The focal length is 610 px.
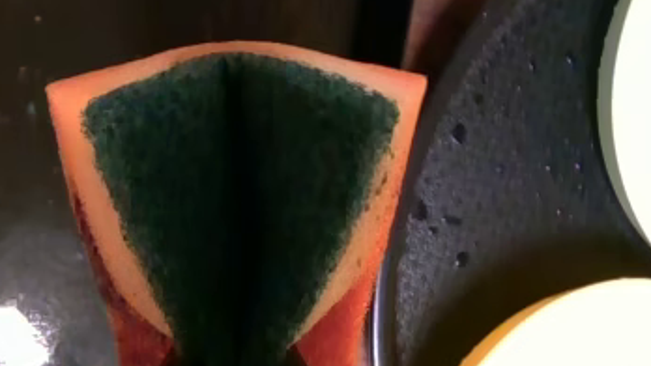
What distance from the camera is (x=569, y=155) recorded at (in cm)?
25.7

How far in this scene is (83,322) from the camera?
0.21 metres

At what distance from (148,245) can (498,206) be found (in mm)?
192

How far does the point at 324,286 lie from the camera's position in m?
0.09

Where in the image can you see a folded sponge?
[236,189]

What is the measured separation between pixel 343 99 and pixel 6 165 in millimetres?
155

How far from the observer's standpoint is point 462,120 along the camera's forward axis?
9.48 inches

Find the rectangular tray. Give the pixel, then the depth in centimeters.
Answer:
[2, 38], 19.0 centimeters

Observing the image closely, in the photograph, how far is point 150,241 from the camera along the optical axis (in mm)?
81

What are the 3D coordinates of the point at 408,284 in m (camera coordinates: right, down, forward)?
(0.031, 0.039, 0.243)

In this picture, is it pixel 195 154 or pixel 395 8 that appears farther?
pixel 395 8

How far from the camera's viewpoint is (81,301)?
0.21 meters

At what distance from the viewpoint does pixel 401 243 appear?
0.773 ft

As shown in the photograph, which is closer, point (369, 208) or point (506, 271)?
point (369, 208)

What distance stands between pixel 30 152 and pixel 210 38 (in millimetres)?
74

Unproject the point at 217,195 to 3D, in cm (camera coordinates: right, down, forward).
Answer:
(-1.5, 0.2, 8.5)

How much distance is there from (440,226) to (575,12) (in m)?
0.10

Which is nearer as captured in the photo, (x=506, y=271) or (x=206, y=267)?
(x=206, y=267)

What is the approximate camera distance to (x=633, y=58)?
0.25 metres
